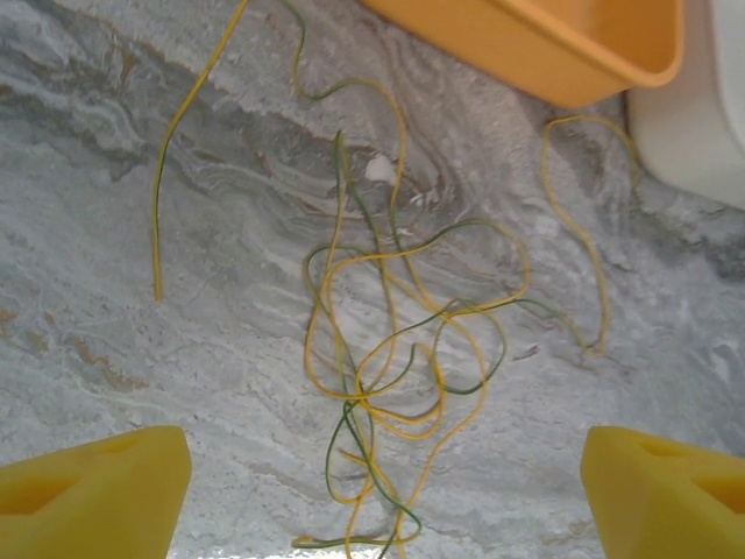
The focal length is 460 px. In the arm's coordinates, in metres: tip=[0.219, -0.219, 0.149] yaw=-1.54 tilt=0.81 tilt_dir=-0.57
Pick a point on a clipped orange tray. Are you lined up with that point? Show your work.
Clipped orange tray: pixel (573, 52)
Going straight down, the gripper lands at: (236, 407)
Offset right in the picture ≈ 0.159 m
Offset up in the picture ≈ 0.192 m
Picture right, in the arm's axes = (cos(yaw), sin(yaw)) = (cos(-1.54), sin(-1.54)) = (0.031, -1.000)
Picture up, in the arm's axes = (-sin(yaw), cos(yaw)) = (1.000, 0.031)
Move = offset right × picture right + offset up × picture up = 0.159 × (0.031, -1.000) + 0.192 × (1.000, 0.031) = (0.197, -0.153) m
New position = tip + move = (0.219, -0.219) + (0.197, -0.153) = (0.416, -0.372) m
Length of the move = √(0.197² + (-0.153)²) = 0.249 m
Lined up (within 0.02 m)? 0.249 ≥ 0.02, so no
